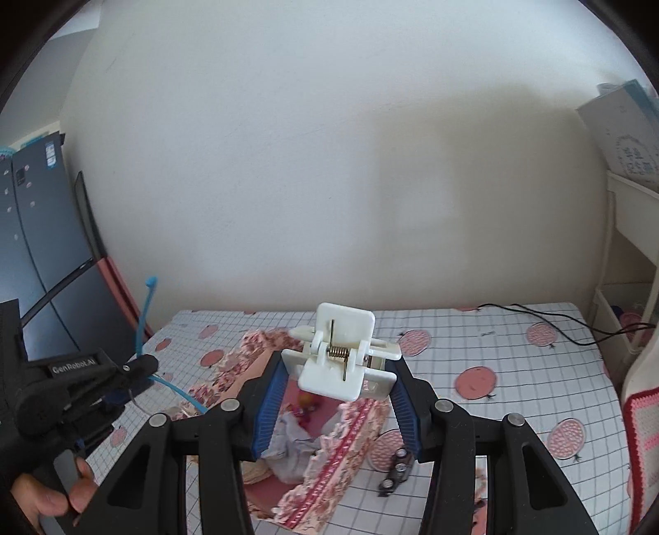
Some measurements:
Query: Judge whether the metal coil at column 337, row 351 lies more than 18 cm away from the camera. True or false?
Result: False
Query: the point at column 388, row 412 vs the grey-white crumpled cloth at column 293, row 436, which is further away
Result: point at column 388, row 412
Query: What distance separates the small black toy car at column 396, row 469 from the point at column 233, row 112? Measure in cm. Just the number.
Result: 75.7
